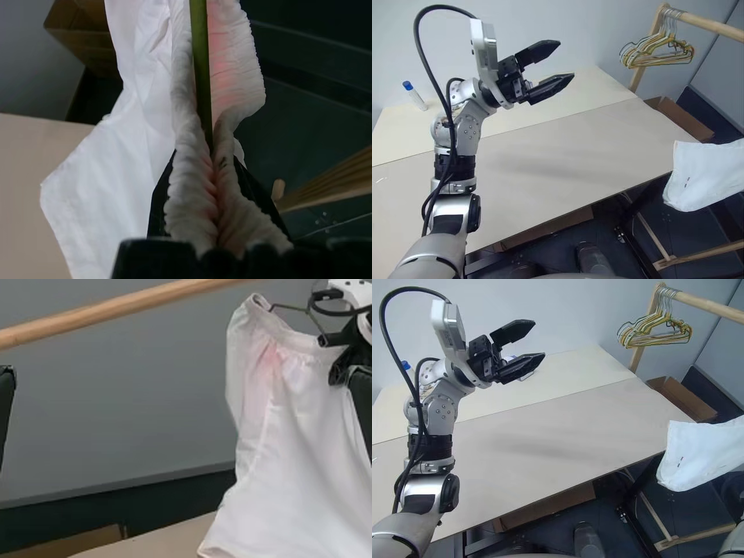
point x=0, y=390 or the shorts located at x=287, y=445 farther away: the shorts located at x=287, y=445
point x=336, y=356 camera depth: 22.1 inches
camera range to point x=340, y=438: 22.6 inches
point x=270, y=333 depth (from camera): 23.1 inches
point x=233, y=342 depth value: 23.7 inches
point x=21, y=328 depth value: 24.7 inches
